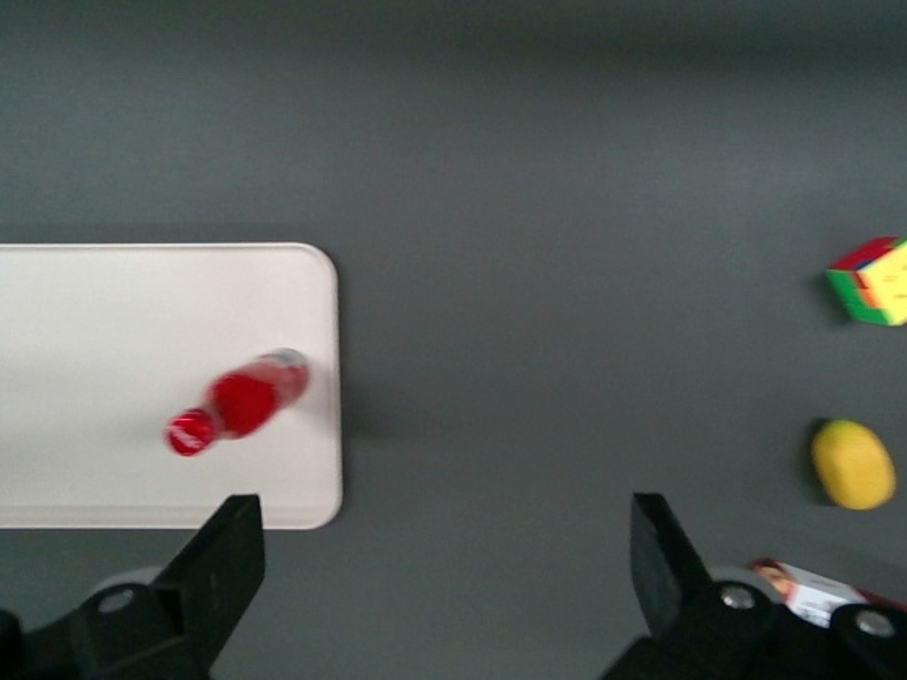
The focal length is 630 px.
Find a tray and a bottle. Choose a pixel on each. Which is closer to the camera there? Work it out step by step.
Tray: pixel (85, 343), depth: about 58.0 cm
Bottle: pixel (242, 400), depth: about 45.4 cm
Depths: 45.4 < 58.0
Closer: bottle
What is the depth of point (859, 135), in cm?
56.9
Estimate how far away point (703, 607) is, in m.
0.093
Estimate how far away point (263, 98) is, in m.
0.565
